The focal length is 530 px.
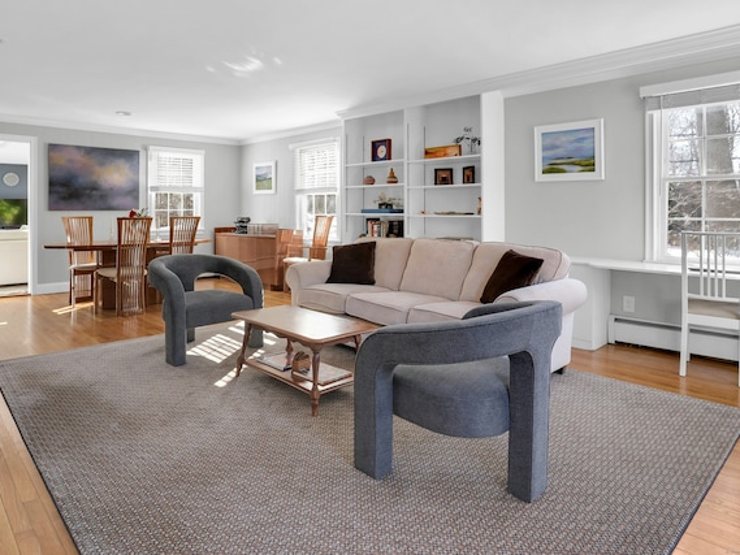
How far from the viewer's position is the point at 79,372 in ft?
11.9

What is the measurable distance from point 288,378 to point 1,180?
11587mm

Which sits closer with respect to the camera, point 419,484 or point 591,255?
point 419,484

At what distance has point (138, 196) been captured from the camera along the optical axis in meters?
7.98

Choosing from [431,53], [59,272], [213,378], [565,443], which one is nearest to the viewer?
[565,443]

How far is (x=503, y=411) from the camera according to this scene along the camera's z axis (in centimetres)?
204

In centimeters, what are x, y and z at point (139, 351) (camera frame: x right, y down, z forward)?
(-184, 59, 417)

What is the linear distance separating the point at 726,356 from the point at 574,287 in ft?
4.76

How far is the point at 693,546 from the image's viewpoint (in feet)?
5.95

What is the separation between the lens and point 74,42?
3.94m

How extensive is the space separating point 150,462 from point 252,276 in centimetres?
210

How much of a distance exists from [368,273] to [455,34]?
2015 mm

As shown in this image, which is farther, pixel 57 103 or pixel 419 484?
pixel 57 103

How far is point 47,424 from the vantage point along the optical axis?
8.95 ft

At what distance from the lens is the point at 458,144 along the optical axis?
18.4 feet

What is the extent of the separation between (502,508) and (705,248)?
116 inches

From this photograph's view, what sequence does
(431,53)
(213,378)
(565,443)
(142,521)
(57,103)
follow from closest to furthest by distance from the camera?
(142,521)
(565,443)
(213,378)
(431,53)
(57,103)

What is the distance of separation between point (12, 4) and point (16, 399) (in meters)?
2.44

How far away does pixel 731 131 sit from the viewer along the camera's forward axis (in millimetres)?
4088

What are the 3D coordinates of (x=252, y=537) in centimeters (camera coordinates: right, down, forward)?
(-40, 89, 179)

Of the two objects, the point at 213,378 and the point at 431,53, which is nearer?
the point at 213,378

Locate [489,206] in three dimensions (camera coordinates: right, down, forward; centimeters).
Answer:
(119, -71, 529)

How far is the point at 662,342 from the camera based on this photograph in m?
4.35
